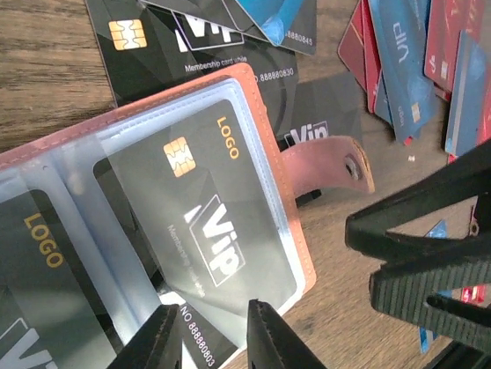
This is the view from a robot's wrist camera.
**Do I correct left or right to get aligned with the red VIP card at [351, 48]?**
right

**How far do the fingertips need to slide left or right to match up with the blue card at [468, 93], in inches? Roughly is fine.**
right: 7 in

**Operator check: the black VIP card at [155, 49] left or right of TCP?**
left

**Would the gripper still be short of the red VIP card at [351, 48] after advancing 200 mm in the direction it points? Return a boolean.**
false

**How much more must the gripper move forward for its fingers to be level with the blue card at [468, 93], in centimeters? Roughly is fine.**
19 cm

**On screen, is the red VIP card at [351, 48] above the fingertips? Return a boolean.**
true

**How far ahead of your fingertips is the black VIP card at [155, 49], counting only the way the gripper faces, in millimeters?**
52 mm

